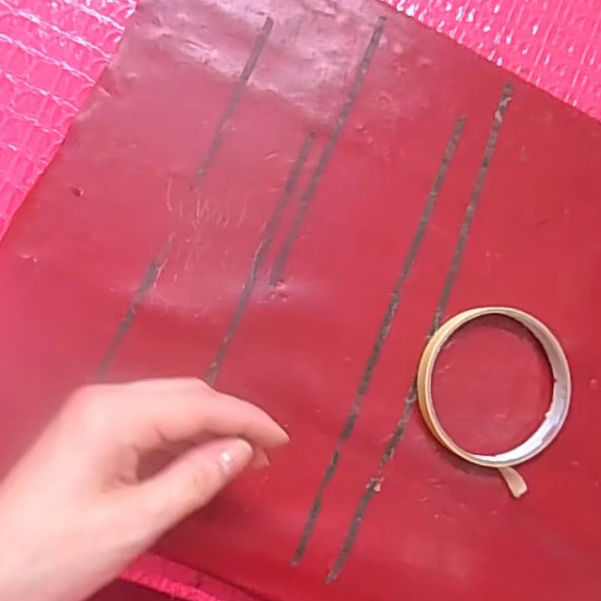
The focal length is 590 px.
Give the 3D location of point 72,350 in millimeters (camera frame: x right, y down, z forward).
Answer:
(-111, 24, 278)

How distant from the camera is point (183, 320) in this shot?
28.8 centimetres

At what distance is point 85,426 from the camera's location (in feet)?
0.632

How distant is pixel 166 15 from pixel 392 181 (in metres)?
0.145

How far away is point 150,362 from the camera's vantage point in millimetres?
285

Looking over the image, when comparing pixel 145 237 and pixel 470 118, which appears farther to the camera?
pixel 470 118

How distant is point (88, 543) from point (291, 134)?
21.1 centimetres

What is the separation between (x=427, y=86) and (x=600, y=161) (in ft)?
0.364

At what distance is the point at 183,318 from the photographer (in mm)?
288

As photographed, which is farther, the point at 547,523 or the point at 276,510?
the point at 547,523

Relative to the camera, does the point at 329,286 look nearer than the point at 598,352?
Yes

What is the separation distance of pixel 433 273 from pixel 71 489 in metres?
0.212

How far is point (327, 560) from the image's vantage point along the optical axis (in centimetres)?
30.5

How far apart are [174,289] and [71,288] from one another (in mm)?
50

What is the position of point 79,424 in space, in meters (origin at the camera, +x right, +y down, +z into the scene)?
(-0.074, 0.041, 0.193)

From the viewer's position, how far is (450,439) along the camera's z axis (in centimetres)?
31.7

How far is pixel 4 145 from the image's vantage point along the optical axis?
285mm

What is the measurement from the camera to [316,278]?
30.6cm

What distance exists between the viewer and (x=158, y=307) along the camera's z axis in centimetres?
28.6

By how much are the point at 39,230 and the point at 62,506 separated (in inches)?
5.63

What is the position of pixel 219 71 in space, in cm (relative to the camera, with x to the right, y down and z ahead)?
(-4.2, -11.8, 29.4)
